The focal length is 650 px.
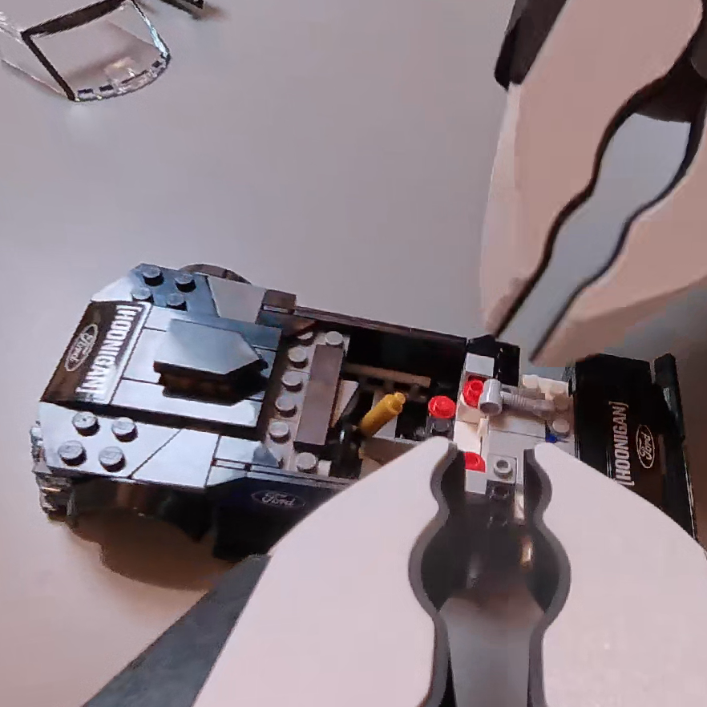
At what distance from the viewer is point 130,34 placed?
0.32 m

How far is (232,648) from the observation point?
0.256ft

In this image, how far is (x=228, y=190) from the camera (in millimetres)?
264

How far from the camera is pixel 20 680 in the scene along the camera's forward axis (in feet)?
0.49

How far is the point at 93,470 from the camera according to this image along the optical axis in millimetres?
157

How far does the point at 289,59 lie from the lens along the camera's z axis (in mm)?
324

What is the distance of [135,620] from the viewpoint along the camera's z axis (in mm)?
159

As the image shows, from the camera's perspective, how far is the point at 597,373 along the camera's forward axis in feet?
0.59

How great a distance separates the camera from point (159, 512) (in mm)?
159
